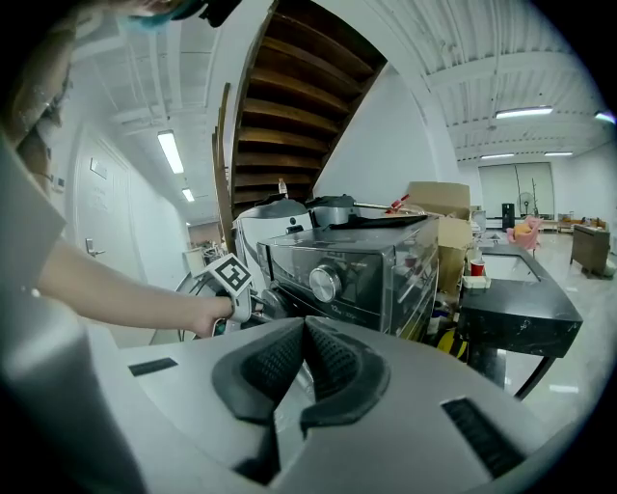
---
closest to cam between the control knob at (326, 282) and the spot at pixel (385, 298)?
spot at pixel (385, 298)
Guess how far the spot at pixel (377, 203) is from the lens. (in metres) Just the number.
1.55
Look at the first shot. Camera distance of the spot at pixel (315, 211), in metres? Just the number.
1.48
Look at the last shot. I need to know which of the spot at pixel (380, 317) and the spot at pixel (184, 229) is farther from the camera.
spot at pixel (184, 229)
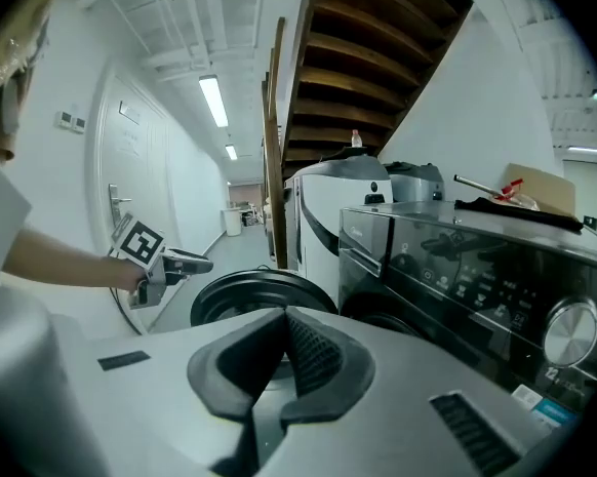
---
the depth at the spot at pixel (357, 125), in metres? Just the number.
1.35
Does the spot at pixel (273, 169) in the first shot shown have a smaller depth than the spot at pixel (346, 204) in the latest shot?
no
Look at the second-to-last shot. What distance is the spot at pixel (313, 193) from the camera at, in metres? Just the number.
2.22
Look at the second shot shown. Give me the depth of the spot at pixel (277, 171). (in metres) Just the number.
1.59
